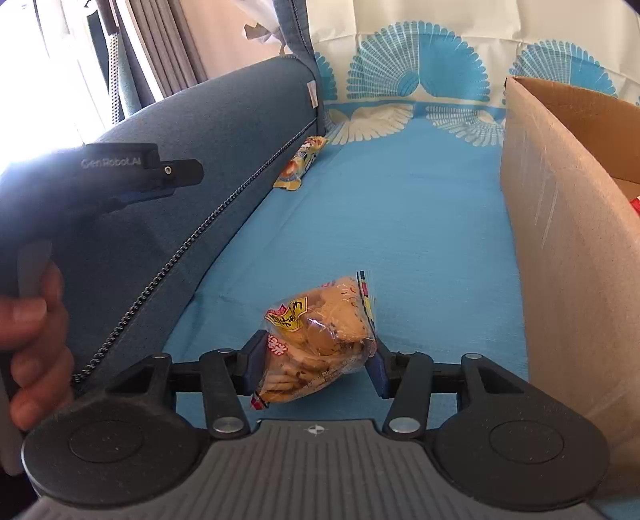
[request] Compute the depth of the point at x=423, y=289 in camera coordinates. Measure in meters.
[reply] 0.217
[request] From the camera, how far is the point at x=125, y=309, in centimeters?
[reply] 20.5
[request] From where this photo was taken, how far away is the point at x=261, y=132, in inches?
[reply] 14.2
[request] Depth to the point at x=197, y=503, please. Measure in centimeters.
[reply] 3.4
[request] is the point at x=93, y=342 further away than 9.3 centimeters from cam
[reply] Yes.
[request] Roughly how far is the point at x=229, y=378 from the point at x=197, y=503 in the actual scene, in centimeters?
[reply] 4.6
